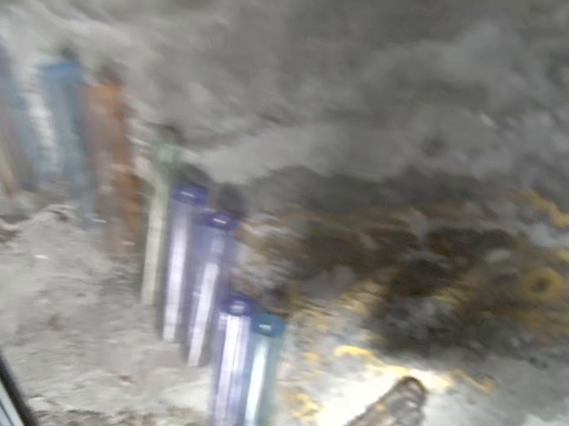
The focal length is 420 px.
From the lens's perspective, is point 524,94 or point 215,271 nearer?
point 524,94

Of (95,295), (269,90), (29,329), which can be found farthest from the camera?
(29,329)

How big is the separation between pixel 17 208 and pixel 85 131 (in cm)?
5.2

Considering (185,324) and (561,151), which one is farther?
(185,324)

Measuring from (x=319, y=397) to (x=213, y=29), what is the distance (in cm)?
10.2

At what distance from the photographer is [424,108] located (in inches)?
3.76

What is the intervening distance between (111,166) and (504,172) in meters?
0.113

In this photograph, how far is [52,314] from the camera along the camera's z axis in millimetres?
171

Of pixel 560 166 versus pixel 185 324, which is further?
pixel 185 324

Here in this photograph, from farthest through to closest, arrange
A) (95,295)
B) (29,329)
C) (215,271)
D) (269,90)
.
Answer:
(29,329) > (95,295) > (215,271) > (269,90)

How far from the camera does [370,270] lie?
109mm

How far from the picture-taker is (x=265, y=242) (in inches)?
4.73

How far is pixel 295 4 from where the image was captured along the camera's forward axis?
102 mm

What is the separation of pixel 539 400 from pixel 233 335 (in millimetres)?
85

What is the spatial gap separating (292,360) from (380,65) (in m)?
0.080

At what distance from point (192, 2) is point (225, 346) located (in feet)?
0.311

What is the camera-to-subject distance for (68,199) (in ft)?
0.489

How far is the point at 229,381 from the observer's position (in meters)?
0.139

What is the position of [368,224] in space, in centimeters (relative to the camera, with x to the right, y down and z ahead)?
(2.1, 0.3, 10.6)

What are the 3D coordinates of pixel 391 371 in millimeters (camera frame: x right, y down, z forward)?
(29, 41, 113)

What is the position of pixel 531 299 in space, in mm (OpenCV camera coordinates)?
(55, 18, 95)

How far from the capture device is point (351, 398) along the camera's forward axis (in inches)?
4.75

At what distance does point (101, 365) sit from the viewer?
0.166 m
